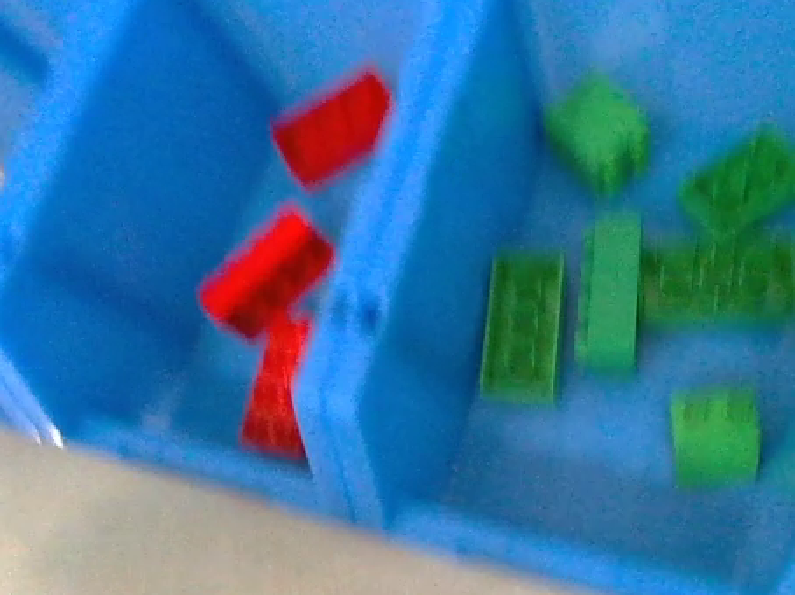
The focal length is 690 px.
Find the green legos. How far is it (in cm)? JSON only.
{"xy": [612, 296], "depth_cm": 28.6}
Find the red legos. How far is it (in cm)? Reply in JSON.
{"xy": [288, 261], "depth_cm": 32.6}
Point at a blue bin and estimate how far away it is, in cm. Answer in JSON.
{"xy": [603, 559], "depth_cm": 23.8}
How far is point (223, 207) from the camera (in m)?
0.353
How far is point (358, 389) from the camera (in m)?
0.210
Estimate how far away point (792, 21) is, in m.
0.255
